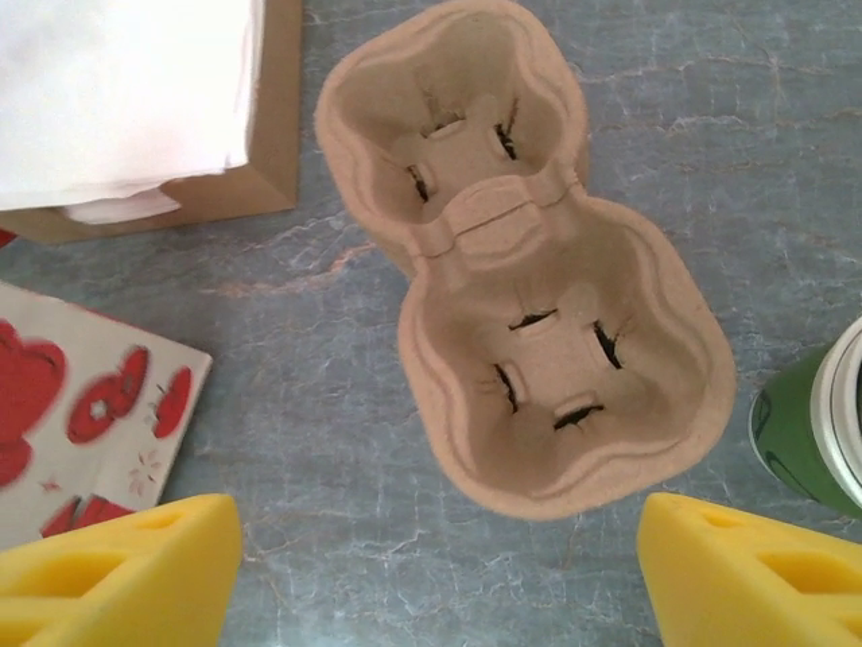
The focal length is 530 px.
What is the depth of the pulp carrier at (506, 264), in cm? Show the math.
Real size ≈ 9.2 cm
Endpoints: (399, 318), (623, 206)
Size in the image = √((623 - 399)² + (318 - 206)²) = 250 px
Distance = focal length · real size / size in the image = 530 · 9.2 / 250 = 19.5 cm
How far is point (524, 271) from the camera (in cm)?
20.2
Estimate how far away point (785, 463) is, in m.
0.212
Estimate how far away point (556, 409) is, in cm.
21.5
